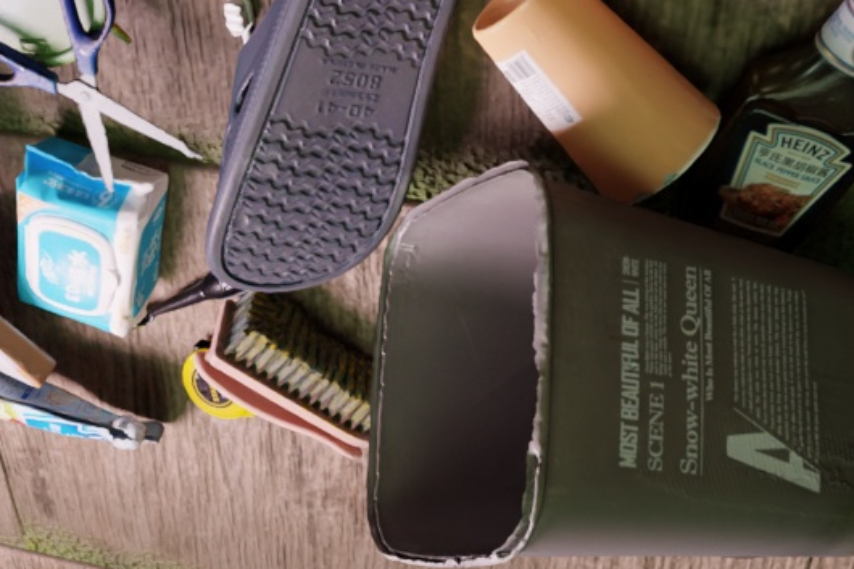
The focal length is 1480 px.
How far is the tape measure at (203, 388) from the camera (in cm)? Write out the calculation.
Opposite edges: (195, 343), (241, 419)
True span parallel to the image plane ≈ 6.4 cm
Span in pixels = √((241 − 195)² + (419 − 343)²) = 89 px
Distance from the camera = focal length × true span / span in pixels = 1480 × 6.4 / 89 = 106.4 cm
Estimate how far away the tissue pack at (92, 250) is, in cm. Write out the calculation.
Opposite edges: (89, 146), (89, 326)
True span parallel to the image plane ≈ 12.1 cm
Span in pixels = 326 − 146 = 180 px
Distance from the camera = focal length × true span / span in pixels = 1480 × 12.1 / 180 = 99.5 cm
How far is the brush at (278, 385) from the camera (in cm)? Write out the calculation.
Opposite edges: (186, 359), (370, 424)
True span parallel to the image plane ≈ 13.4 cm
Span in pixels = √((370 − 186)² + (424 − 359)²) = 195 px
Distance from the camera = focal length × true span / span in pixels = 1480 × 13.4 / 195 = 101.7 cm
